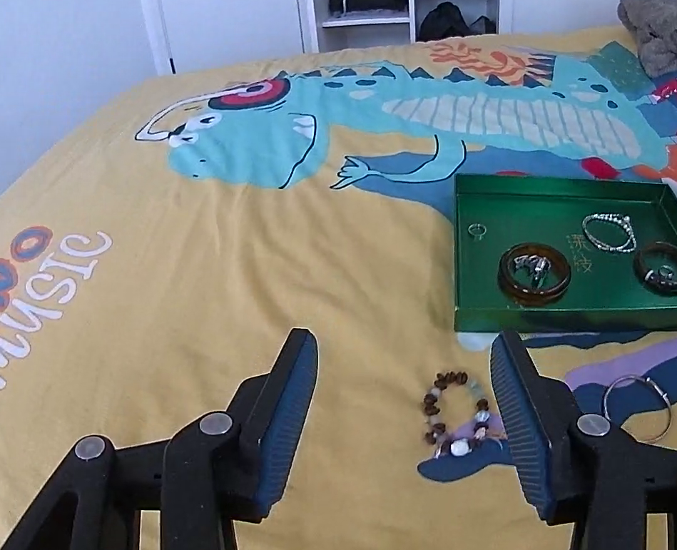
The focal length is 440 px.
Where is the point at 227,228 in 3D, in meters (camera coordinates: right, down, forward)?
(-0.142, -0.056, 0.544)

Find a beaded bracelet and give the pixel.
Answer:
(455,413)

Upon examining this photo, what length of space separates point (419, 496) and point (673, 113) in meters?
0.779

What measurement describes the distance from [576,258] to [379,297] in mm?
223

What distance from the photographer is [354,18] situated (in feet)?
4.975

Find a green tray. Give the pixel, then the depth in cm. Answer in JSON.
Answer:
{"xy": [594, 309], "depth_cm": 34.5}

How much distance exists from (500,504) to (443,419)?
0.086 meters

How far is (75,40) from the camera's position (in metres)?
1.600

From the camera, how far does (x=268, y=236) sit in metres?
0.525

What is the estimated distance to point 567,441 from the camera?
7.2 centimetres

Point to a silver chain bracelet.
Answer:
[610,232]

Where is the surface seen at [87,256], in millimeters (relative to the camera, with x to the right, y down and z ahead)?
(-359, -16, 552)

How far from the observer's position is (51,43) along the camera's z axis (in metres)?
1.461

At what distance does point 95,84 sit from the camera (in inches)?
71.63

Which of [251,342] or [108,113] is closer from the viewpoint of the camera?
[251,342]

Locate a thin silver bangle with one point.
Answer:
(637, 406)

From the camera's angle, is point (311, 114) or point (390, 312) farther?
point (311, 114)

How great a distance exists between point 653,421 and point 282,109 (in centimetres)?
79.2

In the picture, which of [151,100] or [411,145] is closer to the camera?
[411,145]

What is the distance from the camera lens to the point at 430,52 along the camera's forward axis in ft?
3.261

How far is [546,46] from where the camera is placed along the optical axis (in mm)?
989
